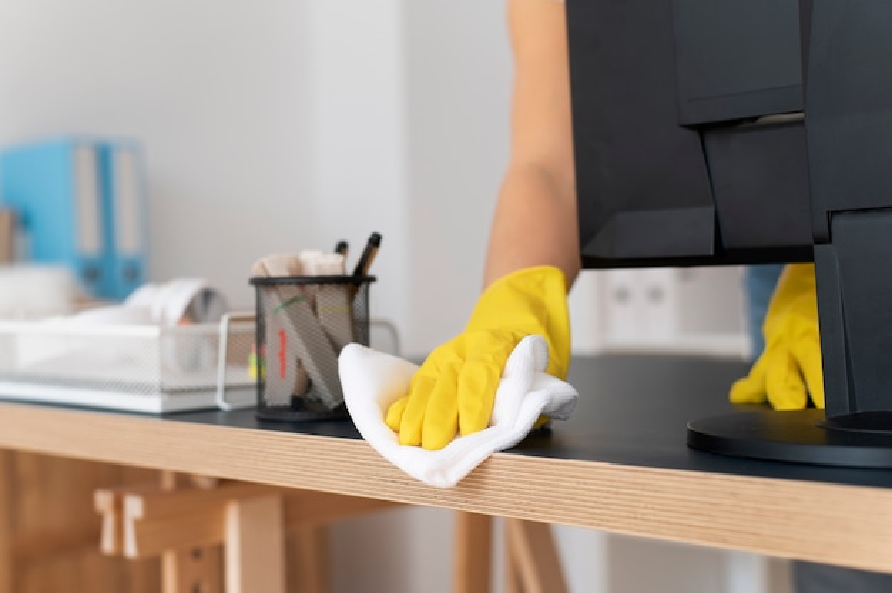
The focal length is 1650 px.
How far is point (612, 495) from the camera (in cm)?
116.0
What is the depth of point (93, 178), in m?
3.05
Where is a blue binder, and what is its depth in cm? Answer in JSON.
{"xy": [124, 215], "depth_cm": 312.0}
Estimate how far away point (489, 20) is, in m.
3.82
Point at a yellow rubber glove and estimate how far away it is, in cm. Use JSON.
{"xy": [483, 358], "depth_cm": 128.4}
